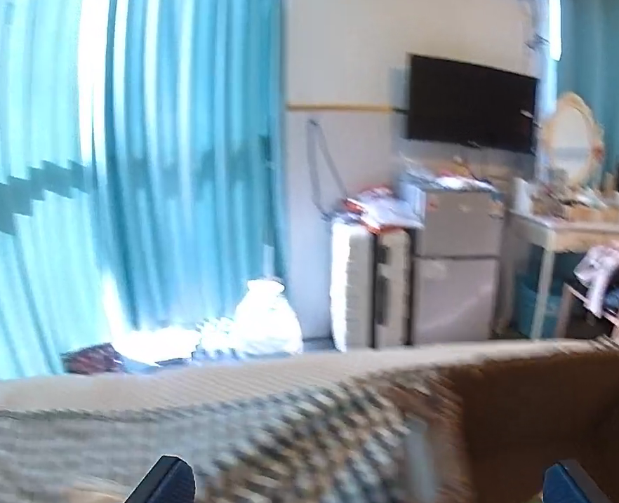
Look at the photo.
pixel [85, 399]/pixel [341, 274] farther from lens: pixel [341, 274]
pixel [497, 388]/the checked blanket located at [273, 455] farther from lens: checked blanket located at [273, 455]
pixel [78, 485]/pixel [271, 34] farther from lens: pixel [271, 34]
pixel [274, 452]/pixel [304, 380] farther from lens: pixel [304, 380]
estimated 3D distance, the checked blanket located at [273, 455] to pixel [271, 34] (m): 2.002
